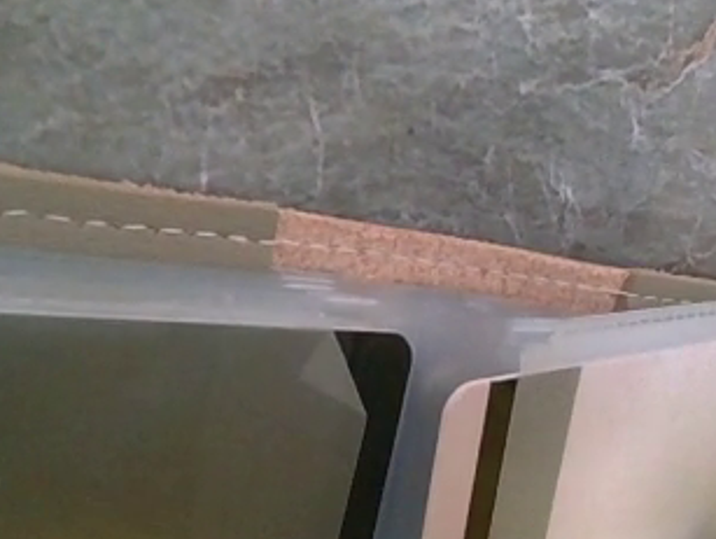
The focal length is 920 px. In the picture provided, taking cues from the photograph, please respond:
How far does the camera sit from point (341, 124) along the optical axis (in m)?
0.087

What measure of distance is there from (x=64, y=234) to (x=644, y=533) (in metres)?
0.079

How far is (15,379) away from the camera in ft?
0.242

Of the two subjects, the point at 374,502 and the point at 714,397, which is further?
the point at 714,397

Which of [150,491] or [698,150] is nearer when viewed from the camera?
[150,491]

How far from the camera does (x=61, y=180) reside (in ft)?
0.251

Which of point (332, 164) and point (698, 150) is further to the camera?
point (698, 150)

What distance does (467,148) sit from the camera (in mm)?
95

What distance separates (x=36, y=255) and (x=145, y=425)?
0.017 meters

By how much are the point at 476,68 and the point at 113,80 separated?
3.6cm

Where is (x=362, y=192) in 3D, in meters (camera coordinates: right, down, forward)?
(0.001, -0.007, 0.090)

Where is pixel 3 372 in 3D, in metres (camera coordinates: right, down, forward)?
(-0.028, 0.008, 0.073)

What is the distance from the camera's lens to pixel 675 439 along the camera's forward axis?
0.368 ft

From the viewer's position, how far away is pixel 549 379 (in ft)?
0.314

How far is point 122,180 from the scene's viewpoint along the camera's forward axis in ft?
0.259

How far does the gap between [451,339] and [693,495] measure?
0.050 m

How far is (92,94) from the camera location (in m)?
0.076

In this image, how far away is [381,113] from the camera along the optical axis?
0.293 ft

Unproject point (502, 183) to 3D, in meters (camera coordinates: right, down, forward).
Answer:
(0.015, -0.009, 0.098)
